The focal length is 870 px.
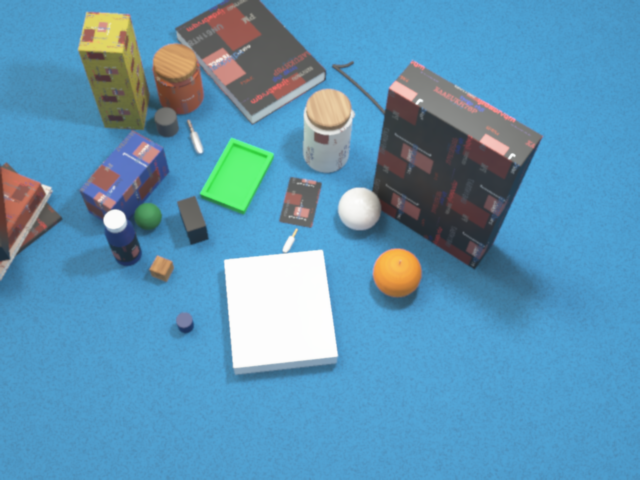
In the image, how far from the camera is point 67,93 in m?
1.487

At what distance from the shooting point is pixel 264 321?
4.183ft

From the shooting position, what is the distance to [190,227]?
132.4 cm

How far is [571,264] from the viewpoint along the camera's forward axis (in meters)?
1.366

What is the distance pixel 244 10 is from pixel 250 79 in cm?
15.2

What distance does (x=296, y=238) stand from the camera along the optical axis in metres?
1.374

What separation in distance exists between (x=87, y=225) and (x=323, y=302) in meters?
0.400

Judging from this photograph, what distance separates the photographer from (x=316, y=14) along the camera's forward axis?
5.186 ft

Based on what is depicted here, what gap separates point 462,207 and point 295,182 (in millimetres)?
307

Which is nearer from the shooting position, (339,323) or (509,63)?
(339,323)

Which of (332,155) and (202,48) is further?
(202,48)

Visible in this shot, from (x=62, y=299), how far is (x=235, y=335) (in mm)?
277

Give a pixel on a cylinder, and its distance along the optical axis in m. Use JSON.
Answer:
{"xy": [185, 322], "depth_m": 1.279}

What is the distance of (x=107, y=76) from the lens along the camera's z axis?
132.9 centimetres

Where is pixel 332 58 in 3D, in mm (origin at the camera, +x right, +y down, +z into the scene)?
(22, -322, 1536)

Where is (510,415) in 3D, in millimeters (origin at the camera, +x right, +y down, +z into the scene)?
(275, 254, 1254)

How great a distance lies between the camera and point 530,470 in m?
1.219

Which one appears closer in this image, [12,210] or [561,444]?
[561,444]
